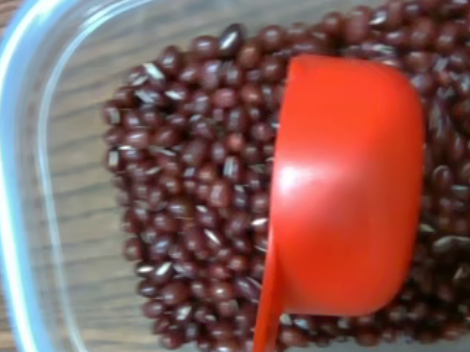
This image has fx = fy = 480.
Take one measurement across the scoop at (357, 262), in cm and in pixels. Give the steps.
Actual span ≈ 3.0 cm
Endpoints: (267, 252), (407, 268)
Span in the image = sqrt((407 - 267)^2 + (268 - 252)^2) = 141 px
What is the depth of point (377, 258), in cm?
9.5
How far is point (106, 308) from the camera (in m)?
0.186
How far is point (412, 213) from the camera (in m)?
0.096
